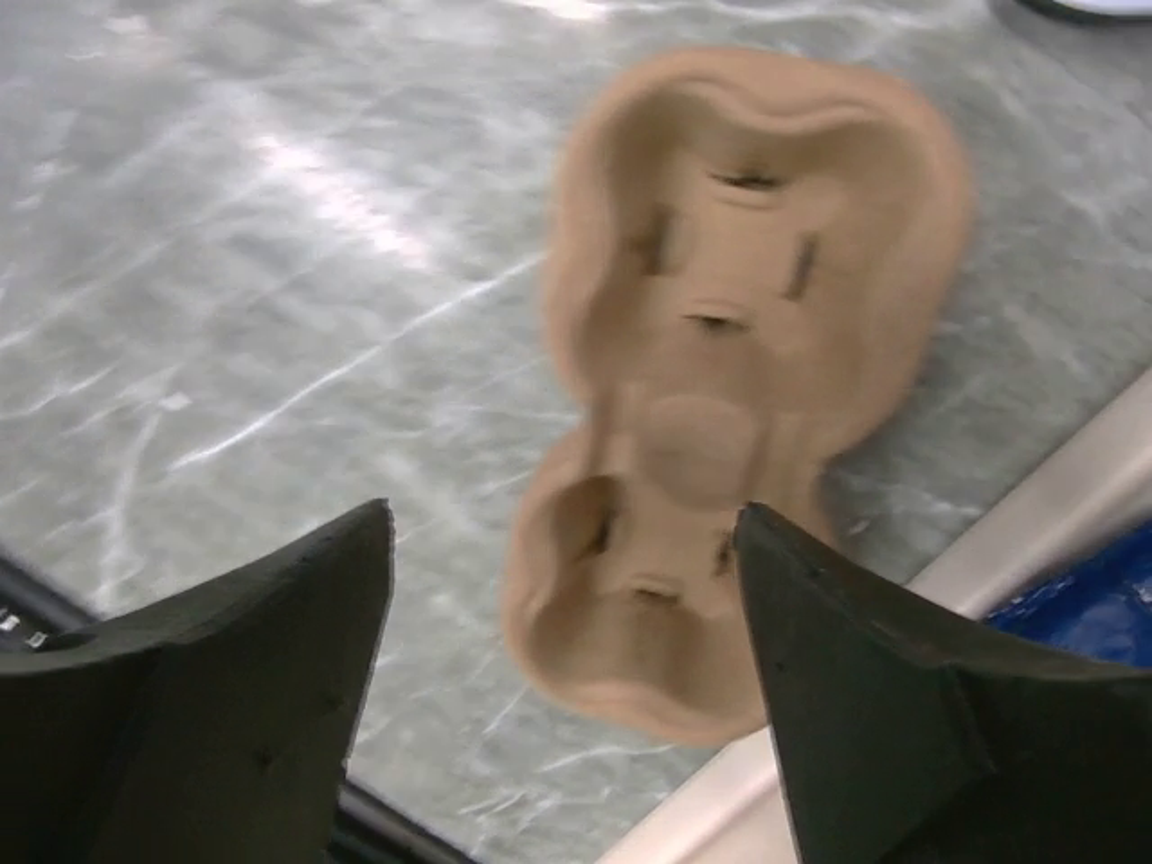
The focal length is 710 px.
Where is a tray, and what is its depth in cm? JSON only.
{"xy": [720, 360], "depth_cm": 22.4}
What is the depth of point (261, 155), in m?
0.259
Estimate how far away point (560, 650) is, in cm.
25.4
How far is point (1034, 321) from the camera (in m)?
0.248
